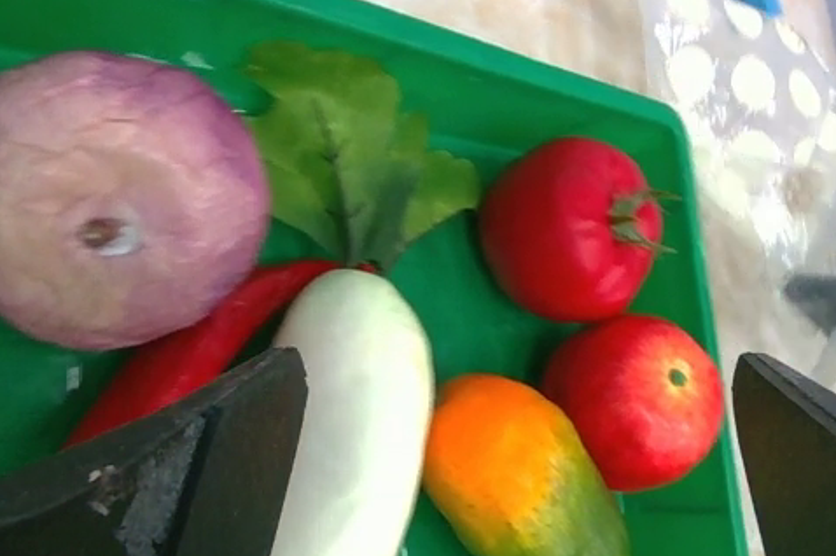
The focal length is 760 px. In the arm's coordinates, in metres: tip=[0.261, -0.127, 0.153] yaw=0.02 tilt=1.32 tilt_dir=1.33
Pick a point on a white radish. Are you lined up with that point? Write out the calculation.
White radish: at (354, 331)
Going straight down, the gripper lands at: (207, 432)
Gap right in the image ≈ 0.019 m
Gap up in the image ≈ 0.028 m
Image right, in the arm's axes = (cos(yaw), sin(yaw)) = (cos(0.02), sin(0.02)) = (1.000, 0.020)
Image up, in the arm's axes = (-sin(yaw), cos(yaw)) = (-0.020, 1.000)
Move = gap right × image right + gap up × image up = 0.019 × (1.000, 0.020) + 0.028 × (-0.020, 1.000) = (0.018, 0.028) m
New position = tip + move = (0.261, -0.127) + (0.018, 0.028) = (0.279, -0.099) m
Distance to move = √(0.018² + 0.028²) = 0.033 m
Lined up (within 0.02 m)? 0.033 ≥ 0.02, so no
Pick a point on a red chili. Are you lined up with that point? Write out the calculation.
Red chili: at (182, 361)
Going straight down, the gripper lands at: (207, 432)
Gap right in the image ≈ -0.021 m
Gap up in the image ≈ 0.015 m
Image right, in the arm's axes = (cos(yaw), sin(yaw)) = (cos(0.02), sin(0.02)) = (1.000, 0.020)
Image up, in the arm's axes = (-sin(yaw), cos(yaw)) = (-0.020, 1.000)
Move = gap right × image right + gap up × image up = -0.021 × (1.000, 0.020) + 0.015 × (-0.020, 1.000) = (-0.021, 0.015) m
New position = tip + move = (0.261, -0.127) + (-0.021, 0.015) = (0.240, -0.112) m
Distance to move = √((-0.021)² + 0.015²) = 0.026 m
Lined up (within 0.02 m)? 0.026 ≥ 0.02, so no
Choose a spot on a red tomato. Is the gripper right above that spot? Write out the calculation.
Red tomato: at (569, 208)
Going straight down, the gripper lands at: (207, 432)
Gap right in the image ≈ 0.104 m
Gap up in the image ≈ 0.091 m
Image right, in the arm's axes = (cos(yaw), sin(yaw)) = (cos(0.02), sin(0.02)) = (1.000, 0.020)
Image up, in the arm's axes = (-sin(yaw), cos(yaw)) = (-0.020, 1.000)
Move = gap right × image right + gap up × image up = 0.104 × (1.000, 0.020) + 0.091 × (-0.020, 1.000) = (0.102, 0.093) m
New position = tip + move = (0.261, -0.127) + (0.102, 0.093) = (0.363, -0.034) m
Distance to move = √(0.102² + 0.093²) = 0.138 m
Lined up (within 0.02 m)? 0.138 ≥ 0.02, so no
